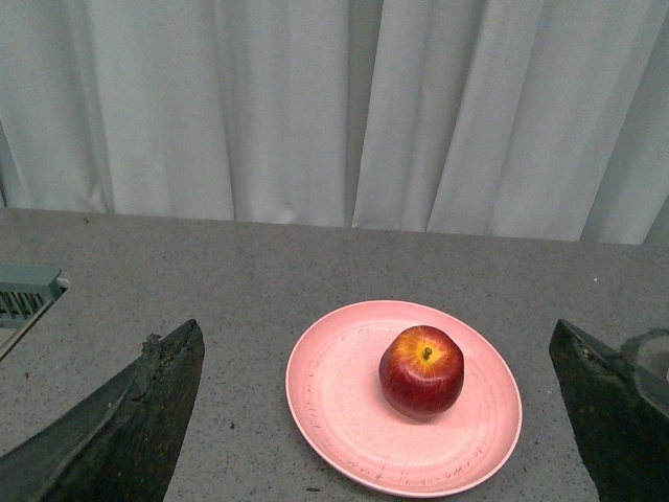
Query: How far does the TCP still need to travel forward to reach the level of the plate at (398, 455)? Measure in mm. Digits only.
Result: 152
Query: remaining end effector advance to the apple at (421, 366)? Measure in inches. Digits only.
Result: 7
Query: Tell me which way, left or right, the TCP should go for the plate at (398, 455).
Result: right
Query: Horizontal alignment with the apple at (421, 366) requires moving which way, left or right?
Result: right
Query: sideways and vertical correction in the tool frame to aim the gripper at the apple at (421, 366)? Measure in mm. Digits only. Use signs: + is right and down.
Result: 67, 199
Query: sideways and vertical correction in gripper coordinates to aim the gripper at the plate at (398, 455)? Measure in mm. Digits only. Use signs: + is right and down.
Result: 48, 268
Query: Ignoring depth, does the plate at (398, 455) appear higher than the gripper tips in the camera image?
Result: no
